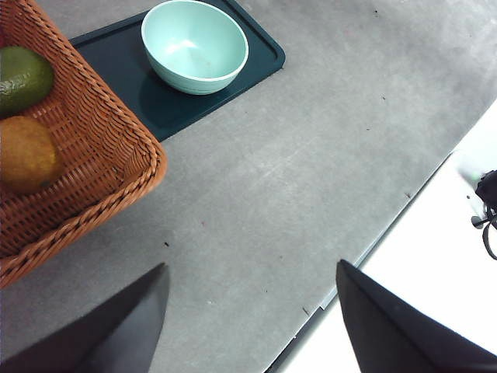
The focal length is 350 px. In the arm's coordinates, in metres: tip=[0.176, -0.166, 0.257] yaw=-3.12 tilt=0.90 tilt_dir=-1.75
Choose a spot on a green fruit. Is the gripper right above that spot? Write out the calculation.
Green fruit: pixel (26, 74)
Where the gripper would land: (195, 344)
Error right in the image ~ -0.178 m
Error up in the image ~ 0.217 m
Image right, in the arm's axes = (cos(yaw), sin(yaw)) = (cos(-3.12), sin(-3.12)) = (-1.000, -0.022)
Image up, in the arm's axes = (-sin(yaw), cos(yaw)) = (0.022, -1.000)
Move = error right * image right + error up * image up = -0.178 * (-1.000, -0.022) + 0.217 * (0.022, -1.000) = (0.183, -0.213) m
Goal = tip + move = (0.176, -0.166) + (0.183, -0.213) = (0.359, -0.379) m
Distance to move = sqrt(0.183**2 + (-0.213)**2) = 0.281 m
Lined up (within 0.02 m)? 0.281 >= 0.02, so no
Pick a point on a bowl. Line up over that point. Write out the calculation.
Bowl: pixel (196, 44)
Where the gripper would land: (195, 344)
Error right in the image ~ -0.029 m
Error up in the image ~ 0.351 m
Image right, in the arm's axes = (cos(yaw), sin(yaw)) = (cos(-3.12), sin(-3.12)) = (-1.000, -0.022)
Image up, in the arm's axes = (-sin(yaw), cos(yaw)) = (0.022, -1.000)
Move = error right * image right + error up * image up = -0.029 * (-1.000, -0.022) + 0.351 * (0.022, -1.000) = (0.037, -0.350) m
Goal = tip + move = (0.176, -0.166) + (0.037, -0.350) = (0.213, -0.516) m
Distance to move = sqrt(0.037**2 + (-0.350)**2) = 0.352 m
Already lined up (within 0.02 m)? 0.352 >= 0.02, so no
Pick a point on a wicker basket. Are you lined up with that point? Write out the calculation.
Wicker basket: pixel (114, 161)
Where the gripper would land: (195, 344)
Error right in the image ~ -0.096 m
Error up in the image ~ 0.164 m
Image right, in the arm's axes = (cos(yaw), sin(yaw)) = (cos(-3.12), sin(-3.12)) = (-1.000, -0.022)
Image up, in the arm's axes = (-sin(yaw), cos(yaw)) = (0.022, -1.000)
Move = error right * image right + error up * image up = -0.096 * (-1.000, -0.022) + 0.164 * (0.022, -1.000) = (0.100, -0.162) m
Goal = tip + move = (0.176, -0.166) + (0.100, -0.162) = (0.276, -0.328) m
Distance to move = sqrt(0.100**2 + (-0.162)**2) = 0.190 m
Lined up (within 0.02 m)? 0.190 >= 0.02, so no
